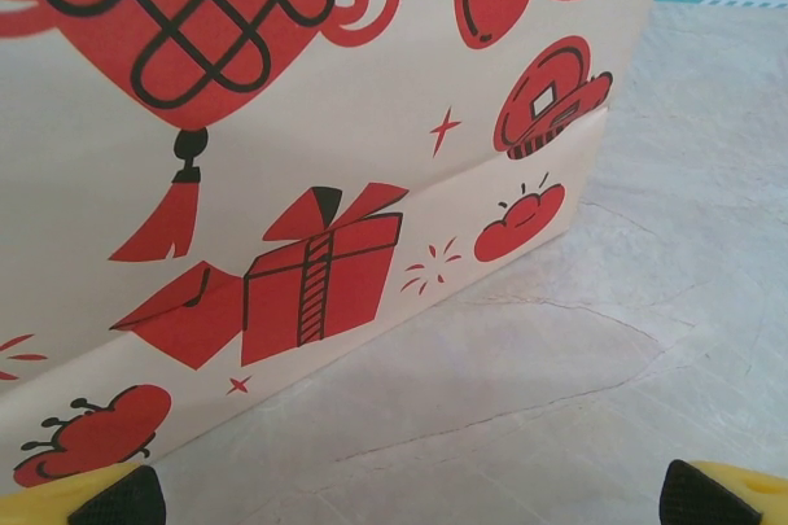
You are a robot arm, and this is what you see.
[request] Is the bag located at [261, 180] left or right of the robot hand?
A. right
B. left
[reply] B
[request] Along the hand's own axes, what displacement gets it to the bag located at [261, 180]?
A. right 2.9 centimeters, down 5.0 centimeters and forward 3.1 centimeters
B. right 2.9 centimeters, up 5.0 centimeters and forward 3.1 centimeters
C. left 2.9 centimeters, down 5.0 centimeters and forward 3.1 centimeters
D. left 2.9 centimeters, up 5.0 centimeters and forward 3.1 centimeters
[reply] D
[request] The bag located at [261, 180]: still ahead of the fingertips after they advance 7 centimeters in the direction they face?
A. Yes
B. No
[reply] B
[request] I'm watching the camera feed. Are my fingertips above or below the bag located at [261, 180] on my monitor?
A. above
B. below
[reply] B
